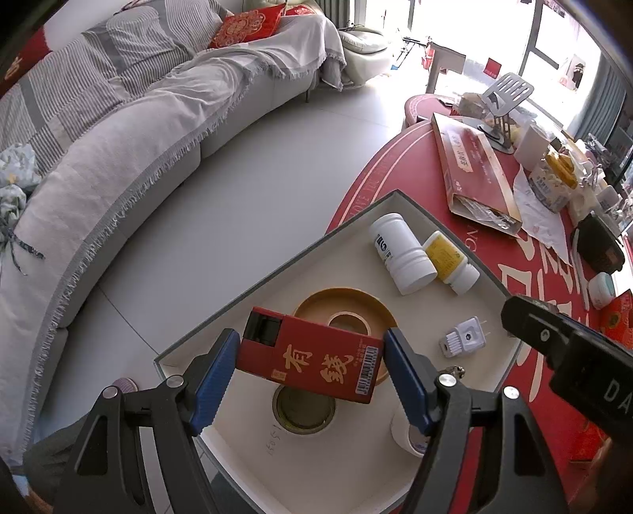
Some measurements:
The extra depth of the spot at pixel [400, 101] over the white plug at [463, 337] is 1.190 m.
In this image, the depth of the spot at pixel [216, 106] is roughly 0.616 m.
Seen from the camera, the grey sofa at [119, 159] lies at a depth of 0.440 m.
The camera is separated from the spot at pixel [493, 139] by 0.383 m.
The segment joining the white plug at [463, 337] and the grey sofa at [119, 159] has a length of 0.769 m.
